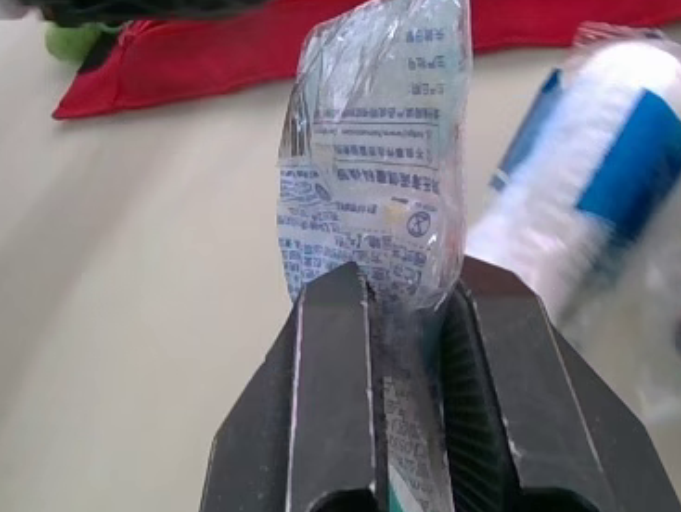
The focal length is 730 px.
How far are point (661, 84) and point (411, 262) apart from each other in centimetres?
14.8

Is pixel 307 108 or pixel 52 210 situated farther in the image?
pixel 52 210

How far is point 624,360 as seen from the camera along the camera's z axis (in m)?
0.189

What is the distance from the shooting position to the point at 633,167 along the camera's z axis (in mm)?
199

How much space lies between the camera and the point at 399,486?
3.54 inches

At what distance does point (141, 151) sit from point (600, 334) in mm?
251

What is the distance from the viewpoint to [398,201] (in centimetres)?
9.1

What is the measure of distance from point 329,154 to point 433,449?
0.141 feet

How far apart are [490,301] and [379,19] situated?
0.045 m

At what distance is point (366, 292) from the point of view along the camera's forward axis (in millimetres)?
83

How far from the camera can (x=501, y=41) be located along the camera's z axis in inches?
10.03

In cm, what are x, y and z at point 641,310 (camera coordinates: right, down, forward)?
(8.0, 1.4, 19.3)

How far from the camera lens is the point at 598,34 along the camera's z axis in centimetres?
23.1

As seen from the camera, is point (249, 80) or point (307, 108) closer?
point (307, 108)

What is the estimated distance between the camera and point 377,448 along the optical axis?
0.204ft

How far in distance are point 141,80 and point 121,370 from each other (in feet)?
0.533

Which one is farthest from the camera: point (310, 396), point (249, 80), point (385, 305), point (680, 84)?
point (249, 80)

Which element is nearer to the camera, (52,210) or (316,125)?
(316,125)

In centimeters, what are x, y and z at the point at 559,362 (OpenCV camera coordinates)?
(2.1, 1.0, 7.0)

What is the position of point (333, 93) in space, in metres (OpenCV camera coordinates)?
(-0.001, -0.024, 0.104)

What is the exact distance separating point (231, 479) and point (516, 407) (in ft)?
0.085

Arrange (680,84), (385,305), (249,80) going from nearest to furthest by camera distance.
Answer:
(385,305) → (680,84) → (249,80)

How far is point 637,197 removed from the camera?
20.0 centimetres
